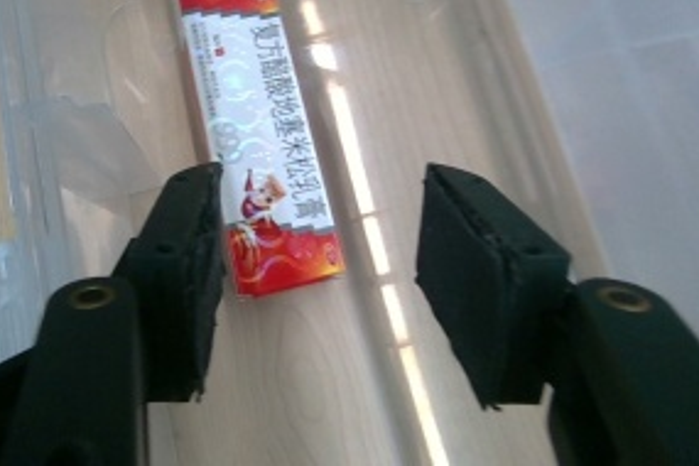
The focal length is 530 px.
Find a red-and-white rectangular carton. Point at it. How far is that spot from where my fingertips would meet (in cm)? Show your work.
Where the fingertips would meet: pixel (318, 212), depth ≈ 11.2 cm
Red-and-white rectangular carton: pixel (278, 221), depth ≈ 19.2 cm
Ahead = object depth - fingertip depth = 19.2 - 11.2 = 8.0 cm
Right of the fingertips ≈ -0.8 cm
Down from the fingertips ≈ 0.9 cm
Straight-line distance = sqrt(ahead^2 + right^2 + down^2) = sqrt(8.0^2 + (-0.8)^2 + 0.9^2) = 8.1 cm
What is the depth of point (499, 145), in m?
0.232
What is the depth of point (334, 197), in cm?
22.4
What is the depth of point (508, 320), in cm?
7.4
